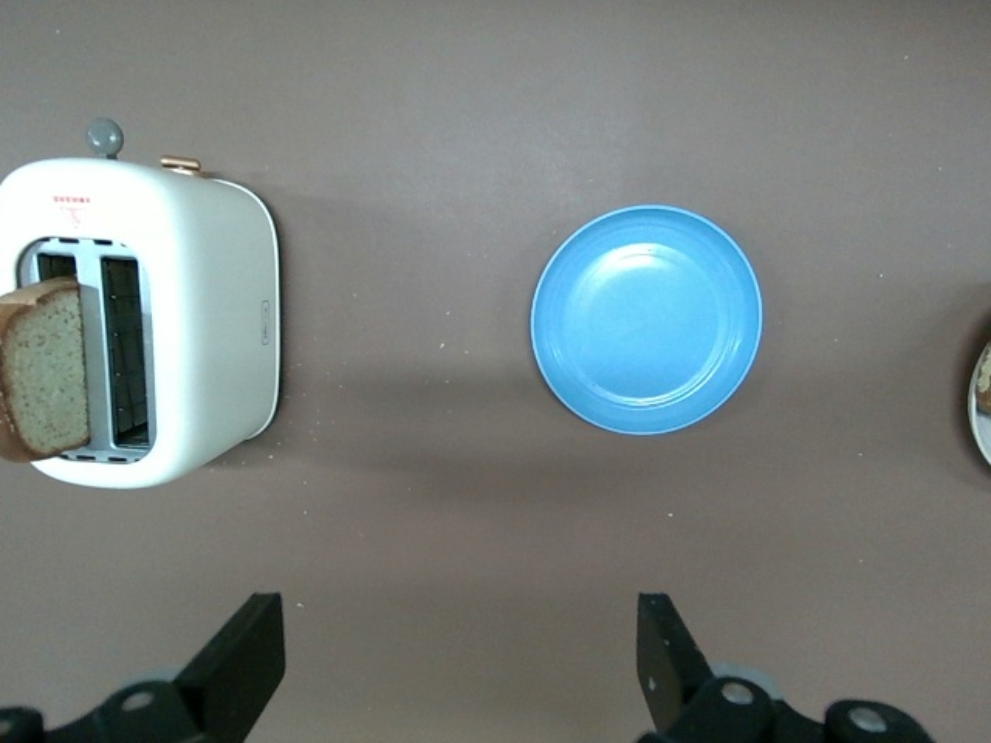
Q: Of right or left, which half of the picture contains the plate at (648, 316)?
Options: right | left
A: right
Q: Suppose you stand behind the camera facing the same way. Which shoulder, right or left, is the toaster farther from?
Options: right | left
A: right
